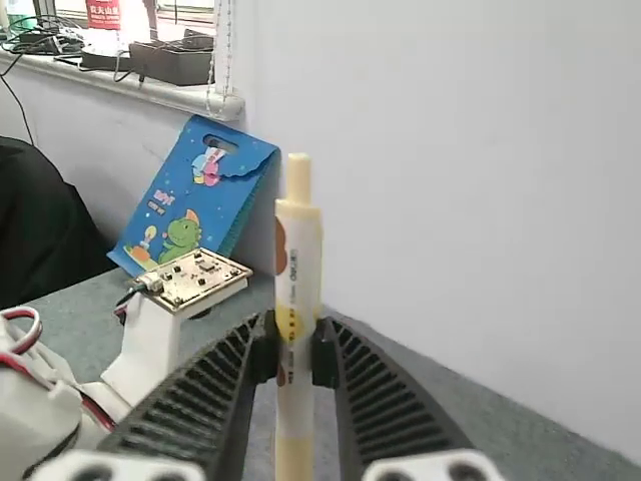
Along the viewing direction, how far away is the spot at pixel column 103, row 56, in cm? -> 79.2
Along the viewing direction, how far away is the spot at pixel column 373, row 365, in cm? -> 10.6
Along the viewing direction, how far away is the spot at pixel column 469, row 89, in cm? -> 47.2
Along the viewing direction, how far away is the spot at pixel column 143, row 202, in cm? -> 73.3
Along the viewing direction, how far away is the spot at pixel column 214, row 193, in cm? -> 66.9
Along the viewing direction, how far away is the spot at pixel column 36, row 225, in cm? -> 79.9
